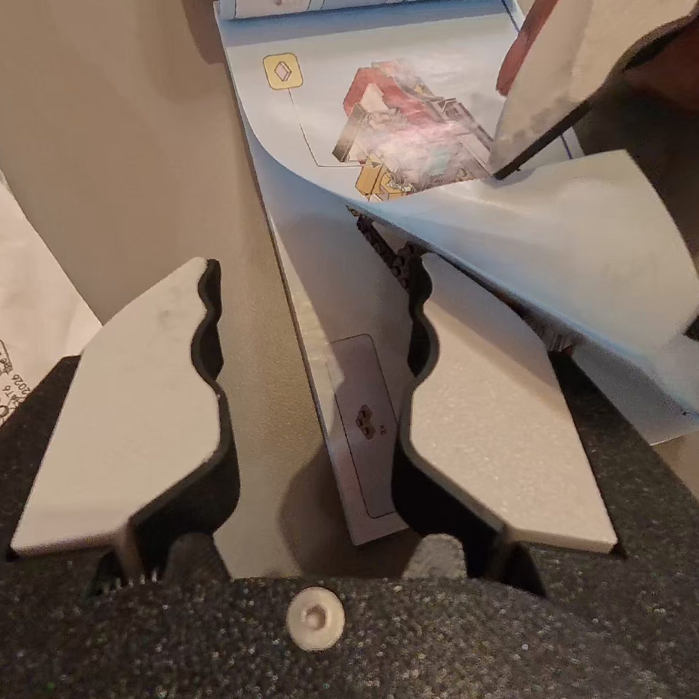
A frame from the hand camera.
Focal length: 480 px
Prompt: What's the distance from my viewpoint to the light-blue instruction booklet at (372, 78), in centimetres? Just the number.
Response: 17.2

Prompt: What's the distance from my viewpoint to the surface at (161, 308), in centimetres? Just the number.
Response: 10.0

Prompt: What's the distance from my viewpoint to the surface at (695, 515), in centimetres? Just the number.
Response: 7.0

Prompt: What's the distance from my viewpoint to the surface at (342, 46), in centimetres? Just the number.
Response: 17.1

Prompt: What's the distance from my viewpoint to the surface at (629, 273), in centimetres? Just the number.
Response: 10.2

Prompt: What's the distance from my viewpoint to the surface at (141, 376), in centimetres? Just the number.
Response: 8.4

